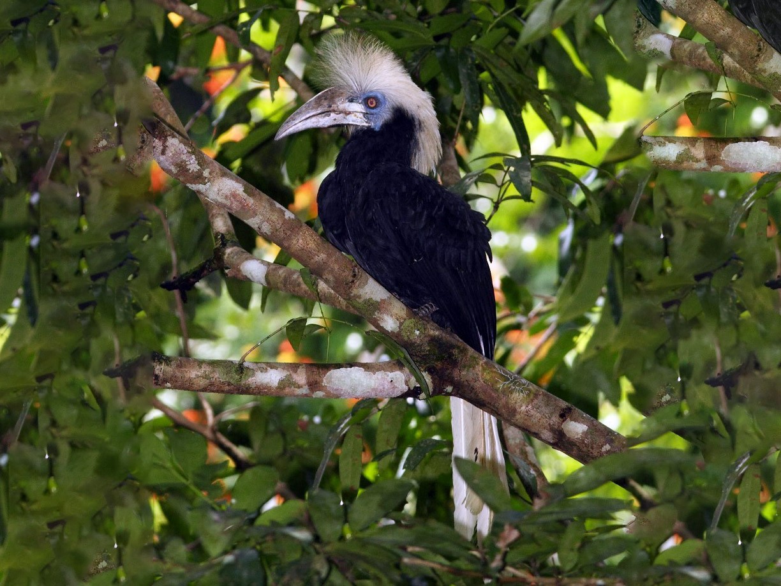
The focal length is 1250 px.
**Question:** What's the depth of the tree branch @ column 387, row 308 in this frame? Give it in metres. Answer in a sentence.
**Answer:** Looking through the camera, the tree branch @ column 387, row 308 is about 1.85 metres away.

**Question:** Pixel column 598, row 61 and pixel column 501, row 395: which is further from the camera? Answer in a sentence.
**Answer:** Comparing pixel column 501, row 395 and pixel column 598, row 61, the more distant object is pixel column 598, row 61.

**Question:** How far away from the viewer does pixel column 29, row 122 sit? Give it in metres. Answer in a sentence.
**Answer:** The camera is separated from pixel column 29, row 122 by 1.70 metres.

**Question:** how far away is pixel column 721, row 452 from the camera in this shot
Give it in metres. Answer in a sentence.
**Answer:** In camera coordinates, pixel column 721, row 452 has a depth of 1.69 metres.

